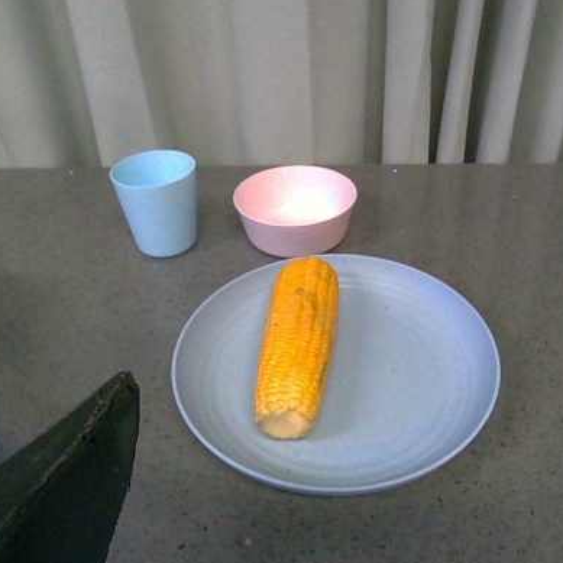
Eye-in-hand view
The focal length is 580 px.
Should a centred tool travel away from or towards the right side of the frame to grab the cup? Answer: Away from
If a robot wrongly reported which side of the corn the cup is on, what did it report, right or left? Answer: Right
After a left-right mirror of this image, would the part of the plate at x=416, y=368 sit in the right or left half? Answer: Left
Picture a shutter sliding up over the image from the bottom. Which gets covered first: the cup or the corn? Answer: The corn
